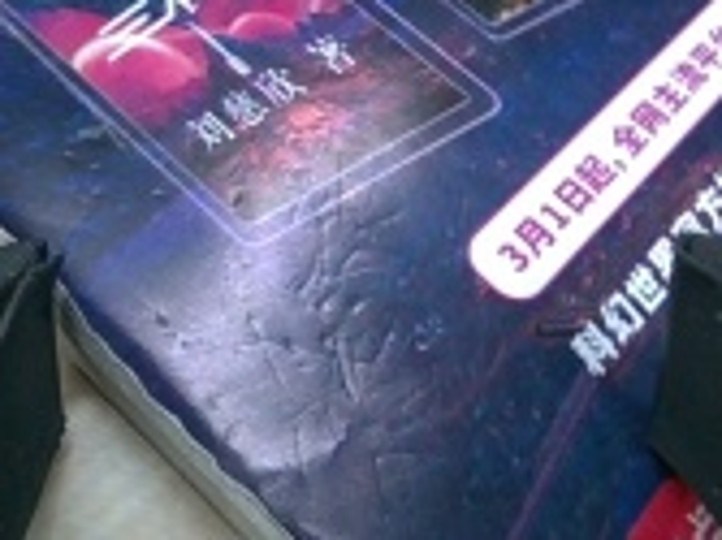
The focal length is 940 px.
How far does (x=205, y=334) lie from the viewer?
90 millimetres

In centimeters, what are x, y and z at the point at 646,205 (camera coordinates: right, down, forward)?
(3.1, -0.7, 10.7)

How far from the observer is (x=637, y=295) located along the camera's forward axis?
0.10 metres

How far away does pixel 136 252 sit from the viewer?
0.304 feet

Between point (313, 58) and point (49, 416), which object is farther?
point (313, 58)

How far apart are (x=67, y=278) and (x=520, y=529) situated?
0.05 meters

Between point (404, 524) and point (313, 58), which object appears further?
point (313, 58)

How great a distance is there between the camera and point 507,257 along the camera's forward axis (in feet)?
0.33

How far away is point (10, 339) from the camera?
75 mm

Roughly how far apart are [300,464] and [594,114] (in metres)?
0.06

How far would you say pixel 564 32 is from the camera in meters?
0.12

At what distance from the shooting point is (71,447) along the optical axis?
0.10 metres

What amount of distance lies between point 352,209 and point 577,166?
0.03 metres

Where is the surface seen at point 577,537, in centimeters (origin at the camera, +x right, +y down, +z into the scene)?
(2.0, 2.5, 8.9)

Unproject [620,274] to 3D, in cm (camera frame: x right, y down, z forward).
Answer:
(2.7, 0.0, 10.2)

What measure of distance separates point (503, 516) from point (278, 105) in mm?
49

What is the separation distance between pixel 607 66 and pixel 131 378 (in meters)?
0.07

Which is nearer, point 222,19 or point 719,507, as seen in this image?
point 719,507

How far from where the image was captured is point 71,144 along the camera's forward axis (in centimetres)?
9.6

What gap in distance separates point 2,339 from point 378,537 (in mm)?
37

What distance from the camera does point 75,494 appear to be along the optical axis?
0.10m
